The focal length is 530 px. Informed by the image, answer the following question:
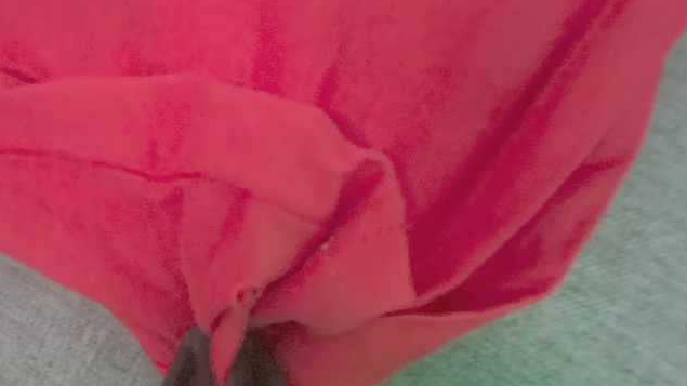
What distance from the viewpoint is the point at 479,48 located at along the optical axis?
0.388 feet

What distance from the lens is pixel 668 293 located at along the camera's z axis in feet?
0.397

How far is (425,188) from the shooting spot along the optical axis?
0.113m

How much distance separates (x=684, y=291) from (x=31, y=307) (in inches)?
5.33

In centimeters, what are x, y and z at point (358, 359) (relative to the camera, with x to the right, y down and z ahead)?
(0.3, 3.2, 10.5)

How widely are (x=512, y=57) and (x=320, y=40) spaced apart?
0.122 feet

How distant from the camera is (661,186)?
125 mm

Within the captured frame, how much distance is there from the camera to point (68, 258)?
105mm

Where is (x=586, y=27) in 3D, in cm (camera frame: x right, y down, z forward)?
(4.5, -3.1, 12.0)

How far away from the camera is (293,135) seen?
10.4 centimetres

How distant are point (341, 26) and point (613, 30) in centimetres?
5.1

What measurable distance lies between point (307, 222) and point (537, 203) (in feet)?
0.142

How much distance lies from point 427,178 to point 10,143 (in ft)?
0.289

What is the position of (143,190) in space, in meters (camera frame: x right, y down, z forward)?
(-0.041, -0.001, 0.106)

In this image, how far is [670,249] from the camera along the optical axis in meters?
0.123

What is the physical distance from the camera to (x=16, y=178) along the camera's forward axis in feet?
0.346

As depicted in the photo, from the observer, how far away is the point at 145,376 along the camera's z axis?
0.352ft
